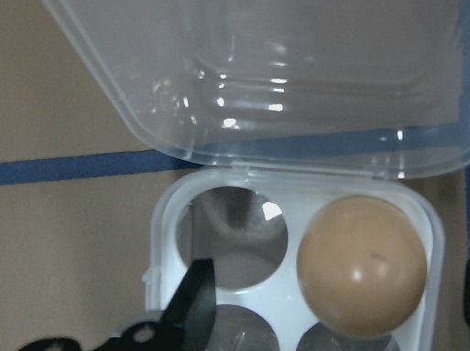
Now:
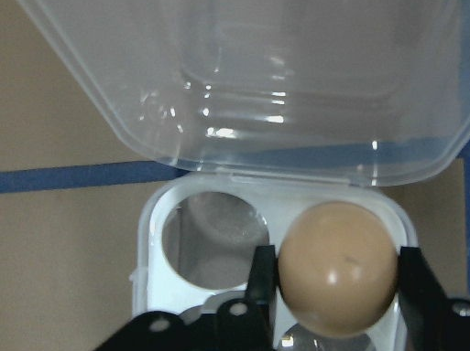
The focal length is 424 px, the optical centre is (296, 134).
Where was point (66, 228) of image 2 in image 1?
[52, 222]
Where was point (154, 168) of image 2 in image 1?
[143, 158]
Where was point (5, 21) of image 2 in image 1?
out of view
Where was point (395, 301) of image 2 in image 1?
moved
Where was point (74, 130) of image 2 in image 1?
[59, 120]
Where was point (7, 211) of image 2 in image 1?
out of view
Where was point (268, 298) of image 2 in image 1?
on the gripper
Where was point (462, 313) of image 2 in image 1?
on the gripper
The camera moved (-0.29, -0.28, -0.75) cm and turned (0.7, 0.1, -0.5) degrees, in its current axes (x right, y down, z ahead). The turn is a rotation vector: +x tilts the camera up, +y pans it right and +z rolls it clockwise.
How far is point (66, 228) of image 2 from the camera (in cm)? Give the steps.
Same point in image 1: (52, 222)
Lens distortion: small
Without the rotation = (52, 222) rotated by (-0.7, -0.1, 0.5) degrees = (50, 225)
Disparity in x = 50 - 66 = -16 px
Pixels from centre = 50 - 296 = -246 px
Depth = (focal length * move right - pixels from centre * move ahead) / disparity = (424 * (-0.29) - (-246) * (-0.75)) / (-16) = (-122.96 - 184.5) / (-16) = -307.46 / (-16) = 19.2 cm
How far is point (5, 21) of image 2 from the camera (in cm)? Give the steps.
Same point in image 1: out of view, so can't triangulate
Depth: about 18.1 cm
